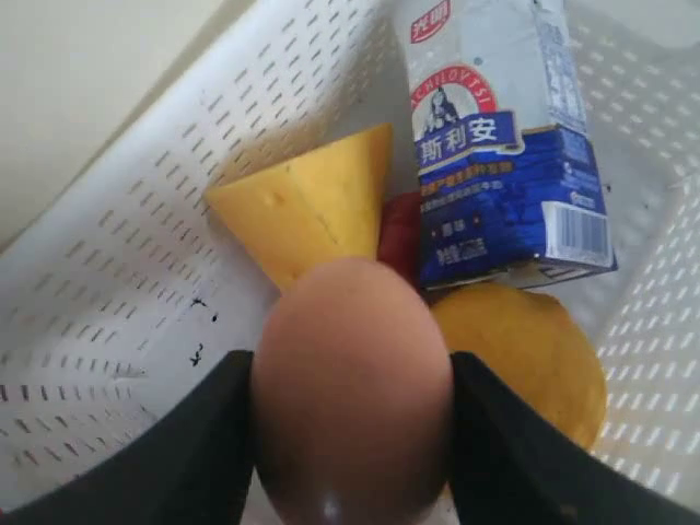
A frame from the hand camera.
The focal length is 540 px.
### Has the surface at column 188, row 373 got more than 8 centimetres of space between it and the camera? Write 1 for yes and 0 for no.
1

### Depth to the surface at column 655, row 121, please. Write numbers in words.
Twenty centimetres

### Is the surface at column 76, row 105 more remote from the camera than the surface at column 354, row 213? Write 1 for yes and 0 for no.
0

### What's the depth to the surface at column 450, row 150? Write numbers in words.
Sixteen centimetres

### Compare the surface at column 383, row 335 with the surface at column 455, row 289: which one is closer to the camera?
The surface at column 383, row 335

